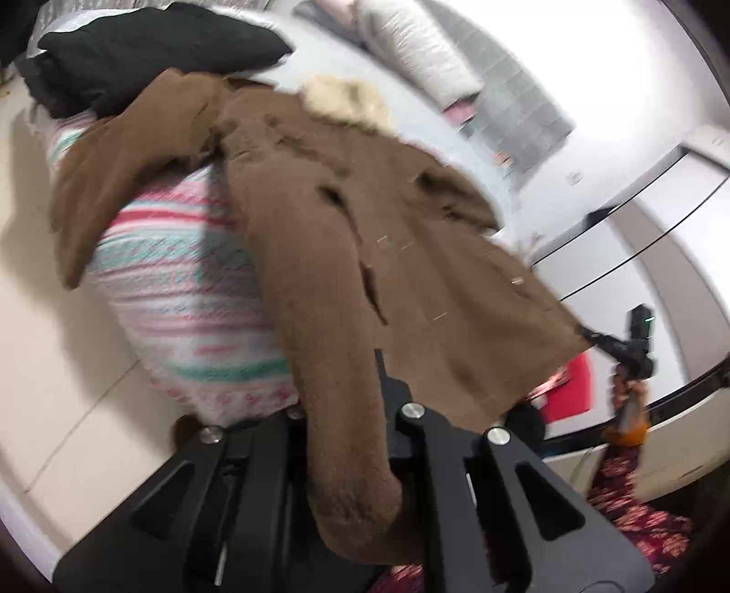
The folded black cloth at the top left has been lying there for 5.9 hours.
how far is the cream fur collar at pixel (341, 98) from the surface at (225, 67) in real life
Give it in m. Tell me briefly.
I get 0.242 m.
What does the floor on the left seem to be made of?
Glossy tiles
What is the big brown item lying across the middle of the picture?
A coat
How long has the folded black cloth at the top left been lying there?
5.9 hours
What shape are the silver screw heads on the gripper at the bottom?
The silver screw heads are round.
